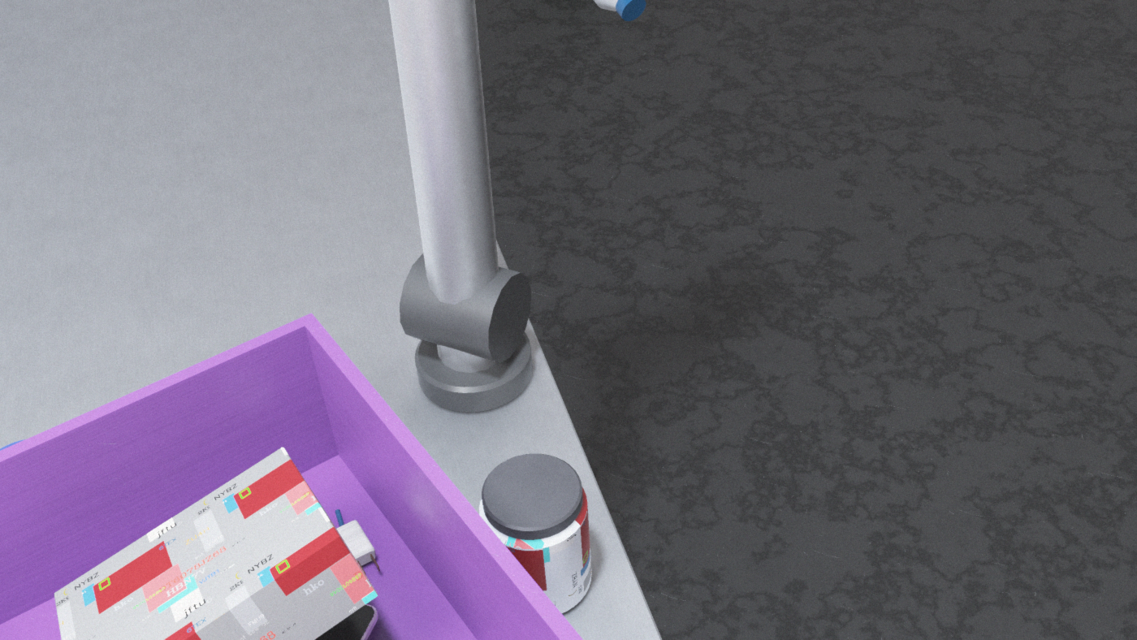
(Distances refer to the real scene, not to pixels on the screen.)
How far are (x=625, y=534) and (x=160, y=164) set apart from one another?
1.03 meters

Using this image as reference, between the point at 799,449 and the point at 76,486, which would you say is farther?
the point at 799,449

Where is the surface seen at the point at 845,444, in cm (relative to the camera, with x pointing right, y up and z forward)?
(52.5, -23.7, 223.0)

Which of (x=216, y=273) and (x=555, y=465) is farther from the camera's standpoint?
(x=216, y=273)

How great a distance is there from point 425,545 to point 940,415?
1535 millimetres

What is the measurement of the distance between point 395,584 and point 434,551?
72 mm

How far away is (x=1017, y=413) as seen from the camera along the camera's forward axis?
89.30 inches

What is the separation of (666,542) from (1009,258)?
1.11 metres

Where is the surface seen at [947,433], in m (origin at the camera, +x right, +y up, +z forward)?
(0.722, -0.216, 2.239)

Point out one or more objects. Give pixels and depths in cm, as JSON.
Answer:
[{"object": "plug", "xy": [358, 543], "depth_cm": 103.0}]

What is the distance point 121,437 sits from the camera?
978 millimetres

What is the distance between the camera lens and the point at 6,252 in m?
1.42

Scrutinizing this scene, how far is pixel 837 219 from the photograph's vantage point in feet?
9.06

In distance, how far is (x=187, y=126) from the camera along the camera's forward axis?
161.9 centimetres

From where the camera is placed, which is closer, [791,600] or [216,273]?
[216,273]

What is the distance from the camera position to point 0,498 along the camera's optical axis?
94.1 cm

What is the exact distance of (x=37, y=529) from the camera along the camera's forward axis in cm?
97.8

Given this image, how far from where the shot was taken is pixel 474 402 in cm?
116.3
